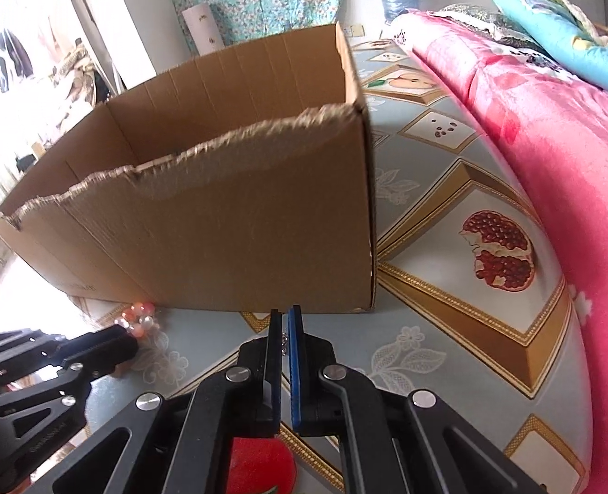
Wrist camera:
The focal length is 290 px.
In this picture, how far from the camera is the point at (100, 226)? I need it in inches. 4.5
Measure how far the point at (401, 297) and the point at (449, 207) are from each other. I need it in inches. 3.1
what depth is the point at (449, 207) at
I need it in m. 0.181
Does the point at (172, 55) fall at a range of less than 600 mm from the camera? Nope.
